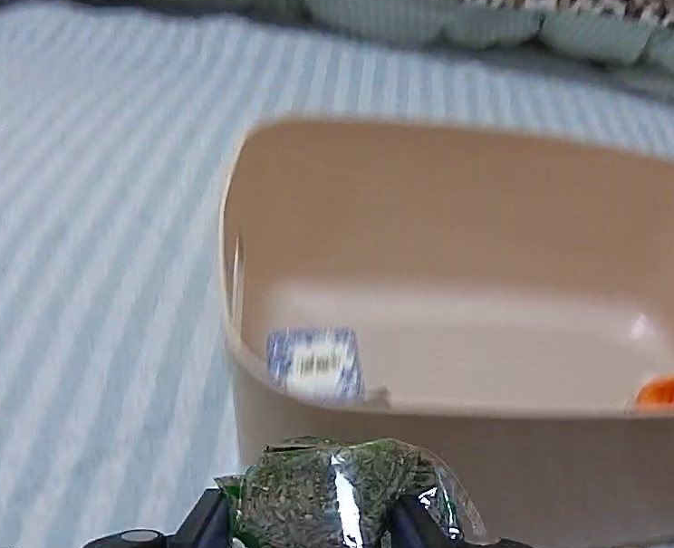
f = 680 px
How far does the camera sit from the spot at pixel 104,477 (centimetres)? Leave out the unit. 28.2
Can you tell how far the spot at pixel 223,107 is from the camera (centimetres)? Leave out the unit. 57.8
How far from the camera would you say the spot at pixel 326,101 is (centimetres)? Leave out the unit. 62.4
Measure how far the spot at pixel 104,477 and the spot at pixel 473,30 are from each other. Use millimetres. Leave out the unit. 698
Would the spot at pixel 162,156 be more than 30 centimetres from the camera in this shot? yes
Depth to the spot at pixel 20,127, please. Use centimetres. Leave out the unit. 50.5
